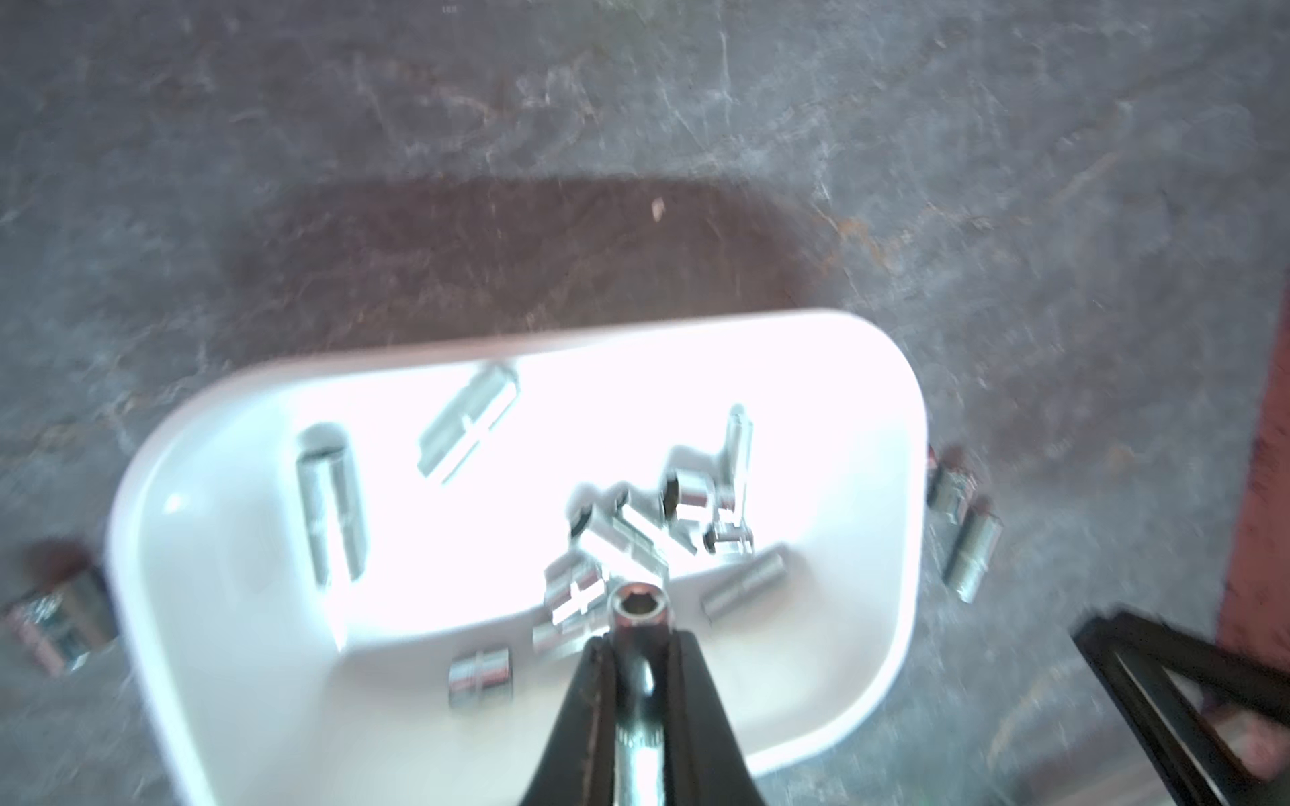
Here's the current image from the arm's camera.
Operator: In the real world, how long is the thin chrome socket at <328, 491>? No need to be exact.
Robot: 5 cm.
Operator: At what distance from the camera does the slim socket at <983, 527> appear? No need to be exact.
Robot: 27 cm.
